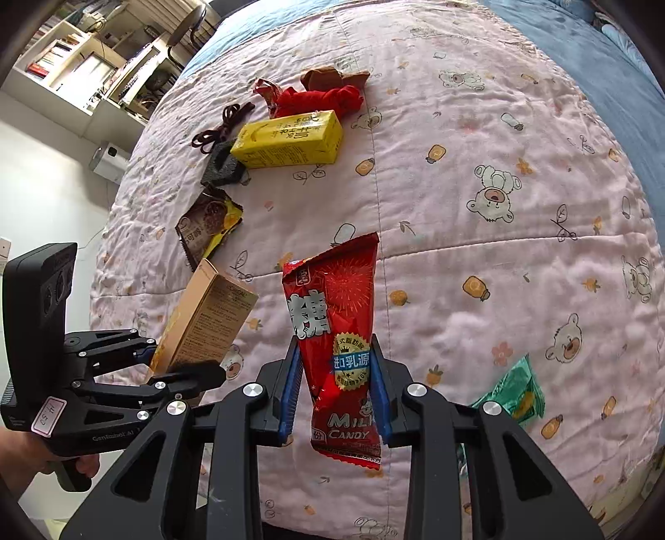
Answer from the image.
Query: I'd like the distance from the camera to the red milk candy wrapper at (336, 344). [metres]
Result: 0.104 m.
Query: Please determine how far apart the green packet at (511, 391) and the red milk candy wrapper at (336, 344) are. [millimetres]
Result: Estimated: 136 mm.
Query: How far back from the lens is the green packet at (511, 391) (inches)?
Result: Approximately 5.2 in.
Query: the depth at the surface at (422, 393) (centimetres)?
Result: Looks like 7.6 cm.
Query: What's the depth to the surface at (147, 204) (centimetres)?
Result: I'd estimate 37.9 cm.
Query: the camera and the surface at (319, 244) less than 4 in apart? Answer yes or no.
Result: No
